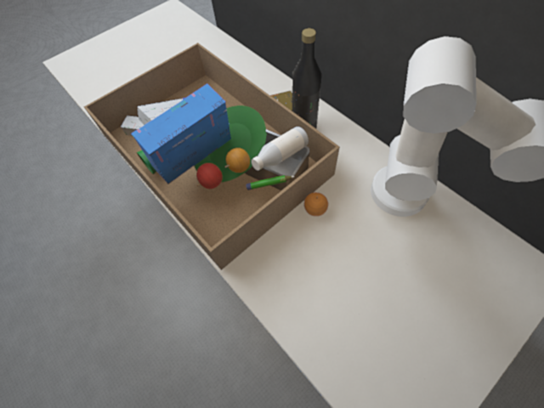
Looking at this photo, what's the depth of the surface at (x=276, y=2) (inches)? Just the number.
48.0

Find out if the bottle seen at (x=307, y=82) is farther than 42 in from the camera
no

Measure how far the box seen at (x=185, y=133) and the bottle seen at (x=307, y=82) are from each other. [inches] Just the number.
13.0

